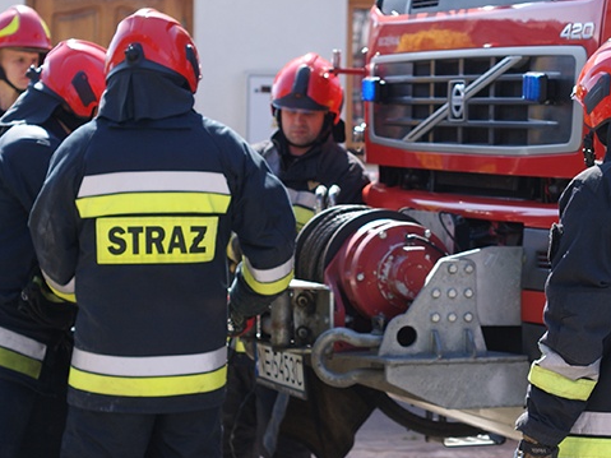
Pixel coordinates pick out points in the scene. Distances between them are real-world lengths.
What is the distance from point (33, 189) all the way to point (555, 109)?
5.84 feet

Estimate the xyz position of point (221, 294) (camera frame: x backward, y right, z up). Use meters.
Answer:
(-4.27, -0.26, -0.20)

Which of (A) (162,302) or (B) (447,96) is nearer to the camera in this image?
(A) (162,302)

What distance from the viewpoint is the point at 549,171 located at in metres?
4.77

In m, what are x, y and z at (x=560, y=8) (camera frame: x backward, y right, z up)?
(-4.71, 0.87, 0.75)

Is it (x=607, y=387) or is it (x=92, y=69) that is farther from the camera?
(x=92, y=69)

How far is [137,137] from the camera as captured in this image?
4196 millimetres

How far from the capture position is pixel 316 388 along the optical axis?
16.9ft

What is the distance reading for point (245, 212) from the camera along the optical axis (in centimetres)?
431

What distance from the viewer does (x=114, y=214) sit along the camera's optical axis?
4.12 metres

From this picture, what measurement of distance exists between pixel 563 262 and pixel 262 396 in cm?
253

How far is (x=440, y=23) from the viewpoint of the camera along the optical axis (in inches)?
206

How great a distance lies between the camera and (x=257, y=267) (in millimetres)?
4424

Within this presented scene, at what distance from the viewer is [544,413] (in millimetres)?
3589

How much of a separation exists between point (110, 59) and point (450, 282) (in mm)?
1304

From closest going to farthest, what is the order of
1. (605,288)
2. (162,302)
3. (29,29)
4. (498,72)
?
(605,288) < (162,302) < (498,72) < (29,29)

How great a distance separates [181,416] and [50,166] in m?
0.90

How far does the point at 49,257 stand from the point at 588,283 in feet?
5.44

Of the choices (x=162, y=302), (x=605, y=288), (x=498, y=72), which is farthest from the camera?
(x=498, y=72)

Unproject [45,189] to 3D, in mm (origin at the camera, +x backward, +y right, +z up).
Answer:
(-4202, -782, 119)

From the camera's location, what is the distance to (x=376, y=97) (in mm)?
5673

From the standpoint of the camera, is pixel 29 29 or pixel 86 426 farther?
pixel 29 29

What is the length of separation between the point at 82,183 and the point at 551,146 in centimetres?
164
